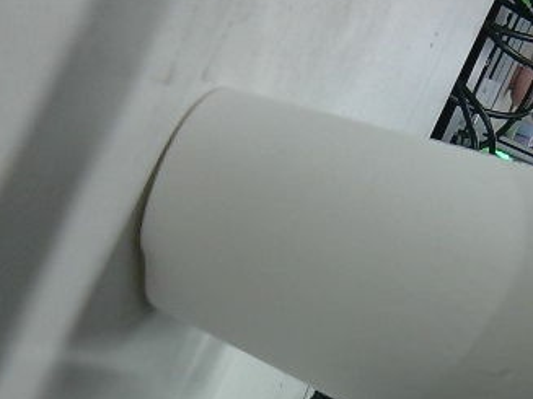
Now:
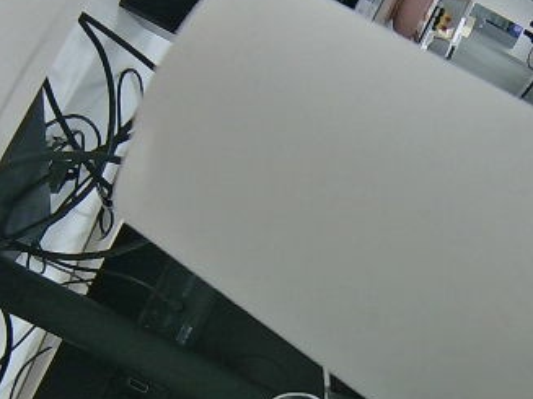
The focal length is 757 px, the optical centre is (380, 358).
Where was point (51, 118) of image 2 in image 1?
hidden
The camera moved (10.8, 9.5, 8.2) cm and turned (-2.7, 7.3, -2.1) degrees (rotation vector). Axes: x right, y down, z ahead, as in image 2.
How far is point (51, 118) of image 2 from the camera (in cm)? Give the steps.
Match in image 1: hidden, so can't triangulate
Depth by eye ≈ 58.7 cm
